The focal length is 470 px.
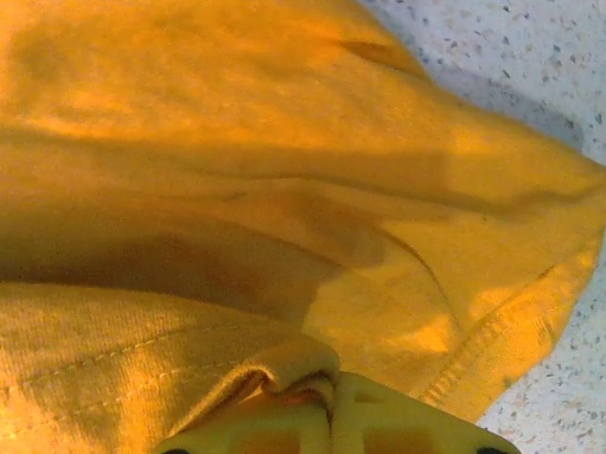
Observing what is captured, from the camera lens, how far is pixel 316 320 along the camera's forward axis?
132mm

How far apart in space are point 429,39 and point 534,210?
0.210 feet

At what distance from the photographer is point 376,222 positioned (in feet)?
0.443

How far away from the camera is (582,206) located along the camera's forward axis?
152 millimetres

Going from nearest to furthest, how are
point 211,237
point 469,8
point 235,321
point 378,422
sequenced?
point 378,422 < point 235,321 < point 211,237 < point 469,8

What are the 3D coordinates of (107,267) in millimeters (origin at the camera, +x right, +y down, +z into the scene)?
(-47, 10, 114)

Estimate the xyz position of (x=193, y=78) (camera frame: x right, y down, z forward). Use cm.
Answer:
(-2.6, -3.6, 11.4)

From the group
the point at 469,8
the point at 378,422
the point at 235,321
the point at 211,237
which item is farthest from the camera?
the point at 469,8

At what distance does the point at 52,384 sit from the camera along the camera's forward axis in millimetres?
89

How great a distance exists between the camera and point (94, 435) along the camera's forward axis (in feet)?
0.295

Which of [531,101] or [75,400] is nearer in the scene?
[75,400]

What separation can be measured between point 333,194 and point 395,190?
0.064 ft

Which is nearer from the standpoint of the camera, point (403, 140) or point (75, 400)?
point (75, 400)

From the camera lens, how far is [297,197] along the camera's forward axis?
12.7 centimetres

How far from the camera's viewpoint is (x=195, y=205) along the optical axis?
0.394ft

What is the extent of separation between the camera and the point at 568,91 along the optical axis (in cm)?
16.0

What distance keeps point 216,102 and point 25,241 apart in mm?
54

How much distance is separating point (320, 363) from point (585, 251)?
123 mm

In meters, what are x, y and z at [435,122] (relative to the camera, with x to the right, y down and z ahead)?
(0.038, -0.030, 0.133)

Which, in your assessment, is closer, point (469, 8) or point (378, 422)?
point (378, 422)

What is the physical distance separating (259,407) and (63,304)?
0.047 meters

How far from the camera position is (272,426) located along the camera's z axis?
0.235ft

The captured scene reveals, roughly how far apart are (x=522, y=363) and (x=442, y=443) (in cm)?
11.2
